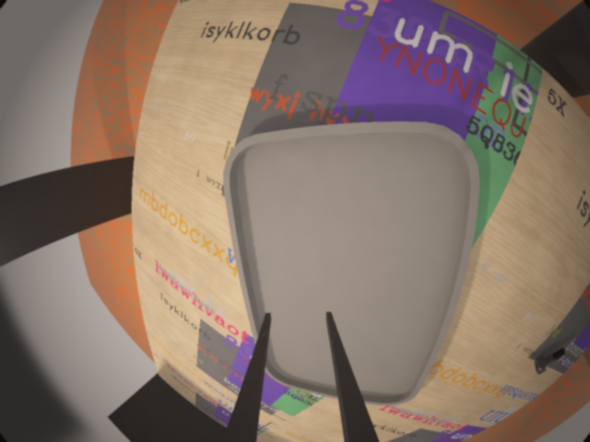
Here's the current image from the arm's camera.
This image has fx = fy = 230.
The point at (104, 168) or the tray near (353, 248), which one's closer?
The tray near (353, 248) is closest.
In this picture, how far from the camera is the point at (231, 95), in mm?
I'd say 176 mm.
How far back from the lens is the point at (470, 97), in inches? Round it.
Close to 4 in.
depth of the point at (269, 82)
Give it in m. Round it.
I'd say 0.16 m.
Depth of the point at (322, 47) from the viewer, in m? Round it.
Looks like 0.14 m.
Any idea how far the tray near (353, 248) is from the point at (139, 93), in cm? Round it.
approx 205 cm
